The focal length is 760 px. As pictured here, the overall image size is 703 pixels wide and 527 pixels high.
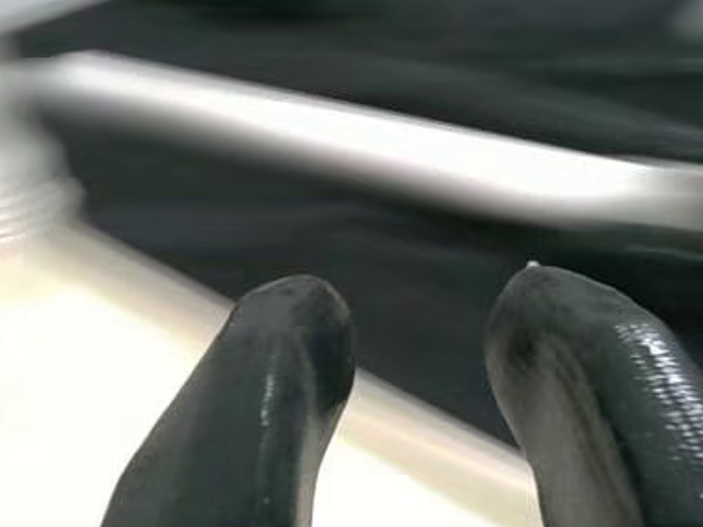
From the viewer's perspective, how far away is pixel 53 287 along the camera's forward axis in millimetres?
259

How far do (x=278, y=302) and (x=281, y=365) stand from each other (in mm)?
14

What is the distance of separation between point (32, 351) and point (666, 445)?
223 millimetres

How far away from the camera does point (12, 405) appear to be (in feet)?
0.758

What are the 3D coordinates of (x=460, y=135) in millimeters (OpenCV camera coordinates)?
(51, -60, 350)

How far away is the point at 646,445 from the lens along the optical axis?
0.200 feet

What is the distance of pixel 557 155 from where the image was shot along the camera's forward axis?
0.327 m

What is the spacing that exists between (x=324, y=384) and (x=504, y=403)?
2.7cm

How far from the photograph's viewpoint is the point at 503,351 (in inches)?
3.64

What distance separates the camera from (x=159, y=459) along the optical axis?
0.212 feet

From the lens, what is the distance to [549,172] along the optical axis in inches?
12.47

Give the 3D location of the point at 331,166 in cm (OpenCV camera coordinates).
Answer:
(-0.9, -4.5, 35.1)

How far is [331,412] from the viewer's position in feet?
0.279

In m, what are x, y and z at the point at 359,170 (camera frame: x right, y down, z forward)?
(0.004, -0.043, 0.348)

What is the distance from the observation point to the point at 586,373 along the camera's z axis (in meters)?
0.070
